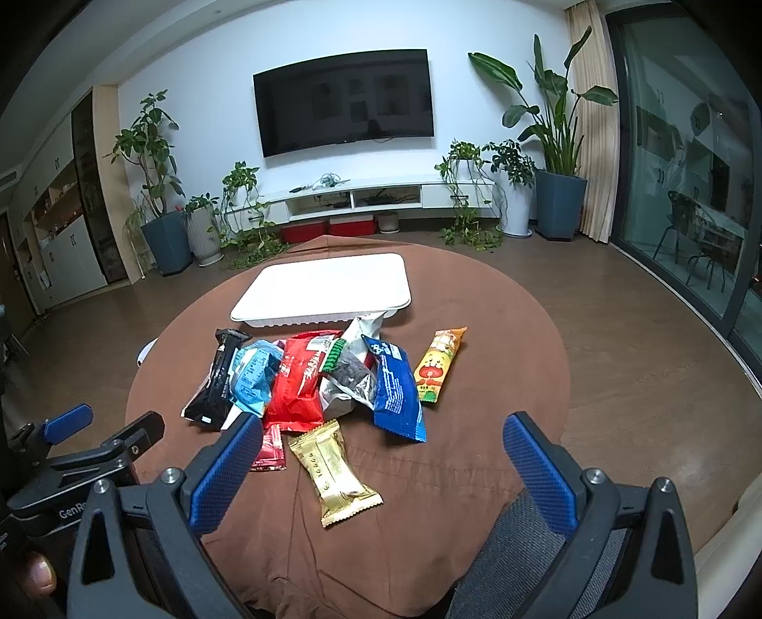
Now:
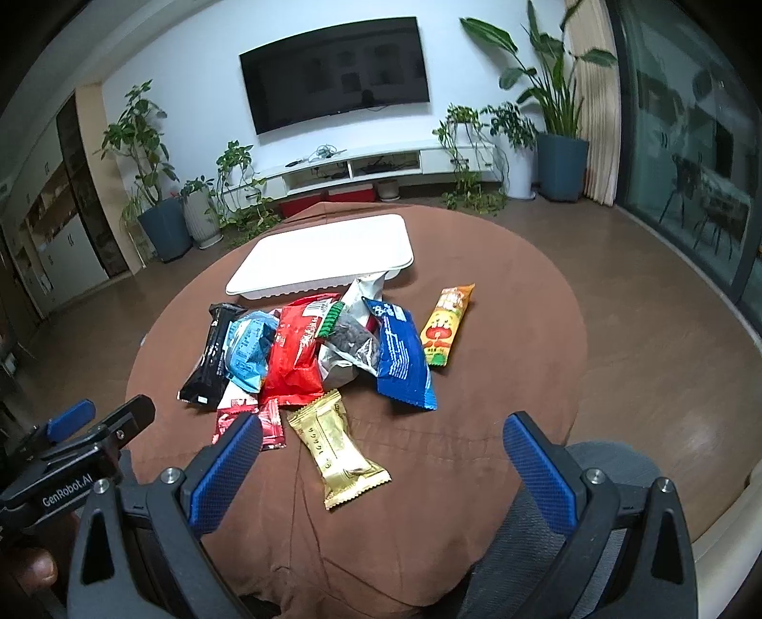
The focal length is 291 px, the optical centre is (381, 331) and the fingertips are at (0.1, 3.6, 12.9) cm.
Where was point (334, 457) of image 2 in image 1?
[332, 480]
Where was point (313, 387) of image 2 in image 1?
[314, 416]
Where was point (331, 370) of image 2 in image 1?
[331, 402]
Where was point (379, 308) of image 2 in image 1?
[377, 347]
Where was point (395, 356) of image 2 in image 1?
[390, 392]
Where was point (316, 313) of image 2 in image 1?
[319, 348]
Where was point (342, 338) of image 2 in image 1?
[343, 374]
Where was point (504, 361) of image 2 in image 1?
[491, 400]
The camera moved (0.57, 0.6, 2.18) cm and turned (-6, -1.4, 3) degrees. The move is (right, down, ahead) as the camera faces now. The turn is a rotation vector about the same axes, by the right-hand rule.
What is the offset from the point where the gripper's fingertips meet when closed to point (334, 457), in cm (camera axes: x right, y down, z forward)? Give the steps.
Match in image 1: (332, 480)
Lens distortion: large, but it mostly cancels out here
Corrected for the turn = (332, 480) rotated by (6, 1.4, -3) degrees = (348, 445)
Disparity in x = 348 - 334 = 14 px
Pixels from centre = 348 - 381 = -33 px
Depth = (focal length * move right - pixels from centre * move ahead) / disparity = (291 * 0.57 - (-33) * 2.18) / 14 = (165.87 - (-71.94)) / 14 = 237.81 / 14 = 17.0 cm
Right of the camera ~ -3.0 cm
Down from the camera ~ 8.0 cm
From the fingertips = (right, down, depth) - fingertips = (-3.0, 8.0, 17.0) - (0.1, 3.6, 12.9) = (-3.1, 4.4, 4.1) cm
Would closing now pinch that exact spot? no
